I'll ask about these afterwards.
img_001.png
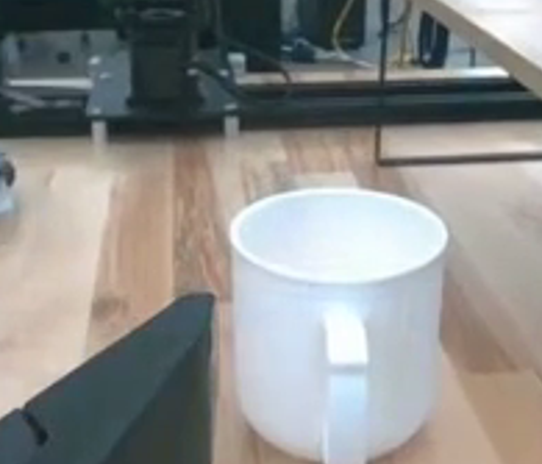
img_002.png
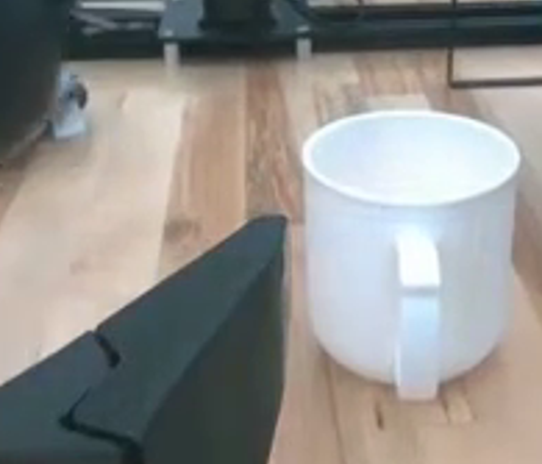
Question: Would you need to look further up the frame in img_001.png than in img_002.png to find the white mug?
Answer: no

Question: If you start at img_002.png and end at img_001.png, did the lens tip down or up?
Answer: up

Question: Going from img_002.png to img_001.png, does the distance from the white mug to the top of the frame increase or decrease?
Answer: increase

